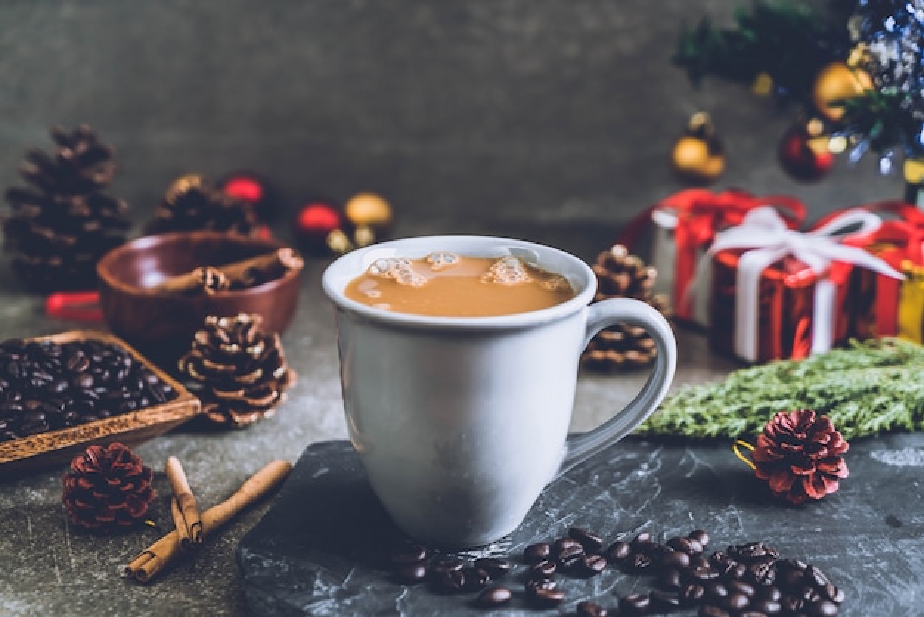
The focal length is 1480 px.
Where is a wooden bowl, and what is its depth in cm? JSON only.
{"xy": [182, 309], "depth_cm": 67.4}
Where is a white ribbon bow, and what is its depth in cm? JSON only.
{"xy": [802, 248], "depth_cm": 70.1}
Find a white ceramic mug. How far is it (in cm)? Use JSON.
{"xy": [476, 393], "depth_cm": 51.3}
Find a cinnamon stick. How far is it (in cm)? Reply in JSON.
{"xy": [208, 520], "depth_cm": 57.2}
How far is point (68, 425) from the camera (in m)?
0.604
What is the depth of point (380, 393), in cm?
52.2
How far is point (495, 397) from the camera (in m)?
0.515
